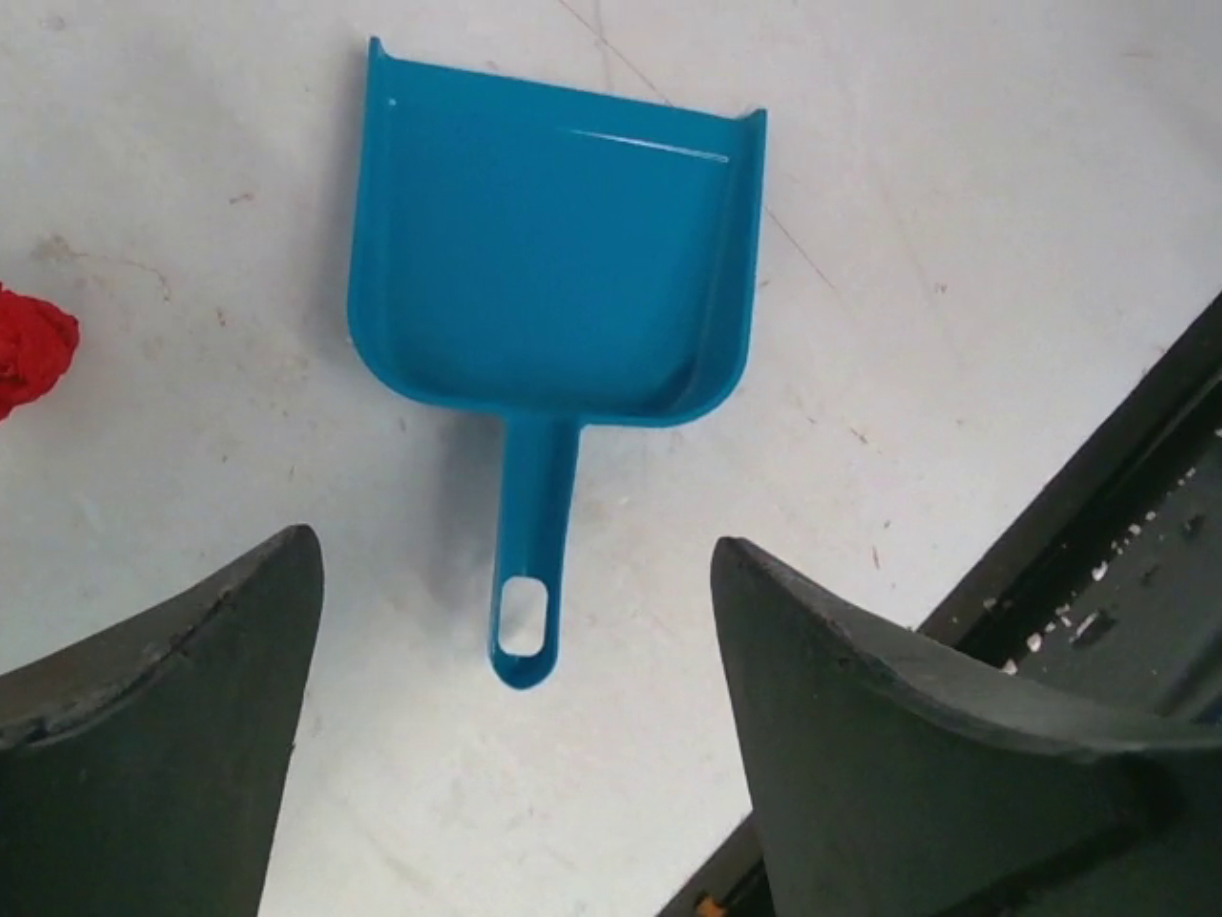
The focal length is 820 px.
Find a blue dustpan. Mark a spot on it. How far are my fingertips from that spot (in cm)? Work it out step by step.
Where the fingertips would meet: at (511, 559), depth ≈ 14.9 cm
Blue dustpan: at (564, 205), depth ≈ 25.9 cm
Ahead = object depth - fingertip depth = 25.9 - 14.9 = 11.0 cm
Right of the fingertips ≈ 1.6 cm
Down from the fingertips ≈ -9.9 cm
Total distance = √(ahead² + right² + down²) = √(11.0² + 1.6² + (-9.9)²) = 14.9 cm
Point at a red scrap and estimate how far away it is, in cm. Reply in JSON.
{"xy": [12, 329], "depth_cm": 20.9}
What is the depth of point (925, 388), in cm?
26.9
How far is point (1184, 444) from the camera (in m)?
0.278
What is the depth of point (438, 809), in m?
0.240
